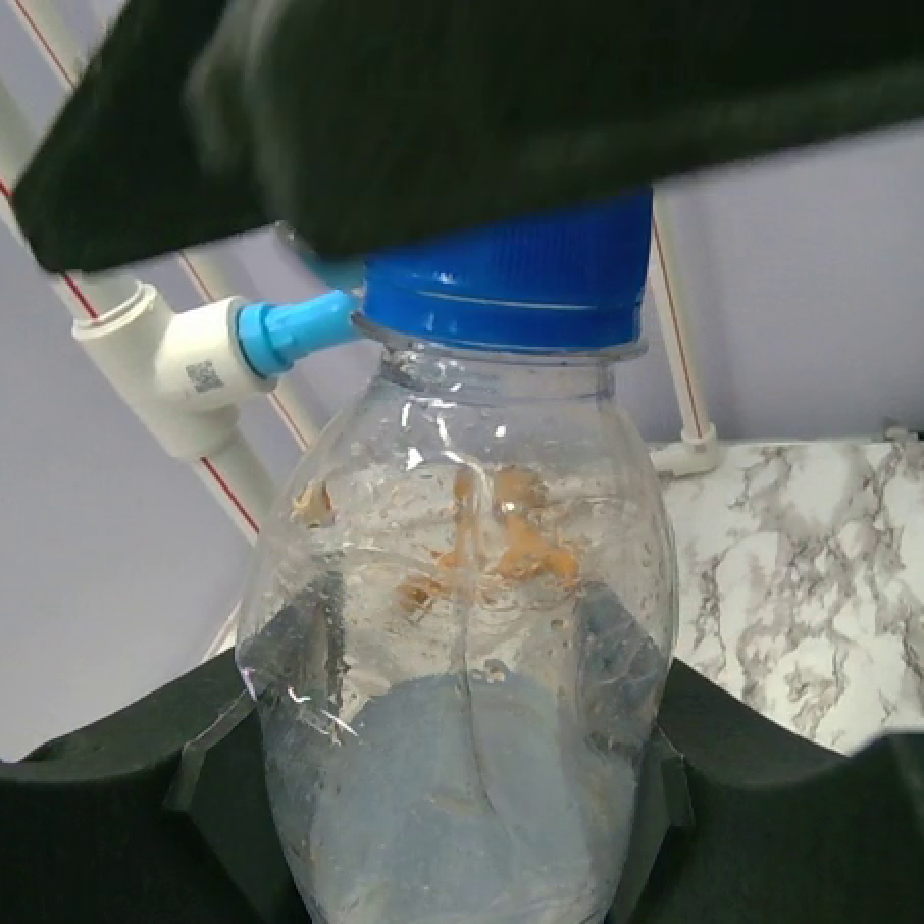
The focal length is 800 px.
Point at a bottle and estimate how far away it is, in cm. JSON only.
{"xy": [459, 610], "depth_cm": 8.0}
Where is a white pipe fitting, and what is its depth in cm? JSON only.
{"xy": [162, 370], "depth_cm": 29.2}
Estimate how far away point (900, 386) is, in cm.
78.3
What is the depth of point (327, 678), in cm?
8.6
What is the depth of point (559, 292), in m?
0.075
